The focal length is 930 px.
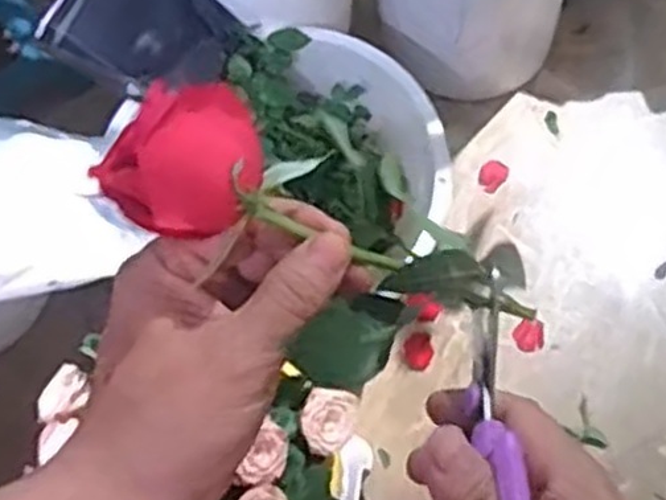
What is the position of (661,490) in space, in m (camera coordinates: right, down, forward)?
(0.457, 0.329, 1.256)

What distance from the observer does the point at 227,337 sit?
327 millimetres

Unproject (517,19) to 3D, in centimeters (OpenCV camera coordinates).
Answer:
(28.3, -34.9, 135.8)

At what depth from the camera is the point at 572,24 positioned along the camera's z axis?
1.51 meters

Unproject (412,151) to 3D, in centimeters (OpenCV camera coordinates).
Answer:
(11.0, -12.9, 120.2)

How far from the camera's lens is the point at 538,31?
4.709 ft

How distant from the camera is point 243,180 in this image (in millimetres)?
314

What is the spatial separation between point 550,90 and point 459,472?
1271mm

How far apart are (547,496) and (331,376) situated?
8.9 cm

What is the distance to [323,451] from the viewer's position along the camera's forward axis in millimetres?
904

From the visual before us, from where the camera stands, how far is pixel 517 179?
4.771 ft

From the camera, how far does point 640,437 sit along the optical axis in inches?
50.11

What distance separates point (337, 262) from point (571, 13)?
130.7cm

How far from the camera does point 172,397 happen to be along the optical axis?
12.73 inches

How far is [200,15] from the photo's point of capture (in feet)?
3.85
